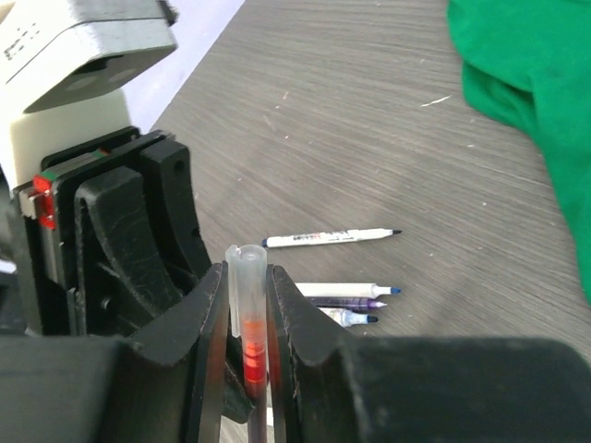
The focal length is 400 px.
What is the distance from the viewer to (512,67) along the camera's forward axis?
303 millimetres

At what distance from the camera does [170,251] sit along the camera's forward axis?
16.7 centimetres

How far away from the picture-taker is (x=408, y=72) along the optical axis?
1.316 feet

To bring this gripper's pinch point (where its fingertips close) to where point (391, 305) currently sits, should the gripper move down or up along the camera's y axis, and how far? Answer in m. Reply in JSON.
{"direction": "down", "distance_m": 0.044}

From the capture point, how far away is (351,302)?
1.049 feet

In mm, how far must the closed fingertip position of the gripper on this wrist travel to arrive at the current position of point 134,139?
70

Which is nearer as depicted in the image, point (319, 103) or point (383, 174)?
point (383, 174)

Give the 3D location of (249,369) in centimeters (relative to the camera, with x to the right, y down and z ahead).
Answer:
(-1.9, 6.1, 16.1)

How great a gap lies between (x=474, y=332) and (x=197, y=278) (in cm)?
19.6

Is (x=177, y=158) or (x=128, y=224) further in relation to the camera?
(x=177, y=158)

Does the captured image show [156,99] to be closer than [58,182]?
No

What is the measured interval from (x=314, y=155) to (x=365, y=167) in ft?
0.21

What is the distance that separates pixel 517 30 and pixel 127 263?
340mm

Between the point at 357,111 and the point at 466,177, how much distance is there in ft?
0.45

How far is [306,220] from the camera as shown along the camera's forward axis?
38.9cm

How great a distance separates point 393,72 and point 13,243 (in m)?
0.38

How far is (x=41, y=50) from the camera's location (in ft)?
0.33

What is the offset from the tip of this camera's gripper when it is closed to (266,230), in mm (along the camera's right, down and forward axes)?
(-12, -11, 263)

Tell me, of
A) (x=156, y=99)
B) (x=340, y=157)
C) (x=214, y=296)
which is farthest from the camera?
(x=156, y=99)

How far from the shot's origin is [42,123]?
0.399 feet

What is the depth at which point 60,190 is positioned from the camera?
120 millimetres

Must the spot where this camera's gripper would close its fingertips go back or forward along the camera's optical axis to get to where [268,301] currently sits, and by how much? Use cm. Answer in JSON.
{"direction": "back", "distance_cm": 3.4}

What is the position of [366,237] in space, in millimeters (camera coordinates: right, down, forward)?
(58, 14, 341)

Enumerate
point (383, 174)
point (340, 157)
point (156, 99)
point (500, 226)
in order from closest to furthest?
point (500, 226) → point (383, 174) → point (340, 157) → point (156, 99)

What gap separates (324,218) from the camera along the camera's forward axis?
37.8 cm

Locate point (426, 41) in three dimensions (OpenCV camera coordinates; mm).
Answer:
(127, -177, 407)

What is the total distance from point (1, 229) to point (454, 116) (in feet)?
1.11
